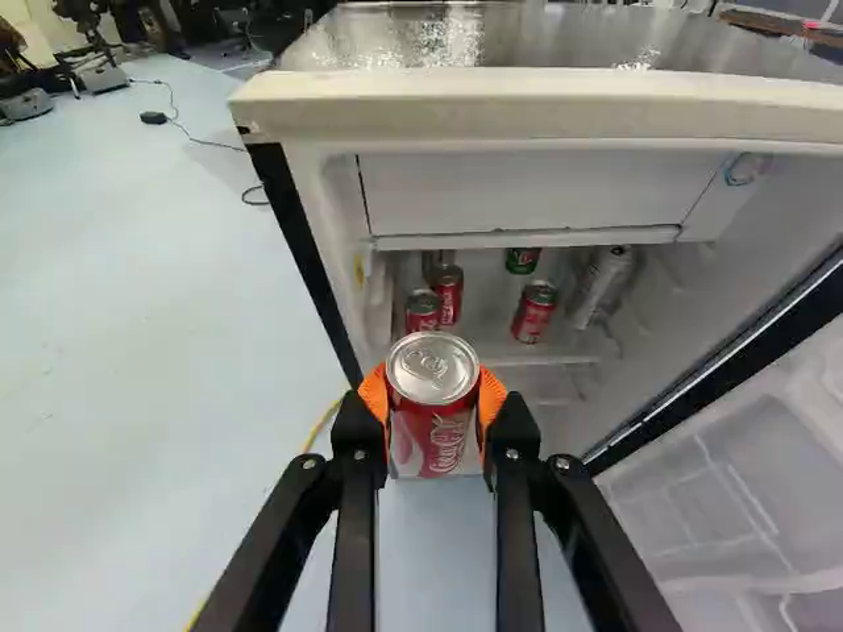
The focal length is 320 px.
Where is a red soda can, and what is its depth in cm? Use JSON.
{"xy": [445, 283], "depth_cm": 50.1}
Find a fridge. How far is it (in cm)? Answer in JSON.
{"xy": [469, 131], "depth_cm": 17.3}
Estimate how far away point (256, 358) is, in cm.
98.9
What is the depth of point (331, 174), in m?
0.20
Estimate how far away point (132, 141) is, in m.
2.06
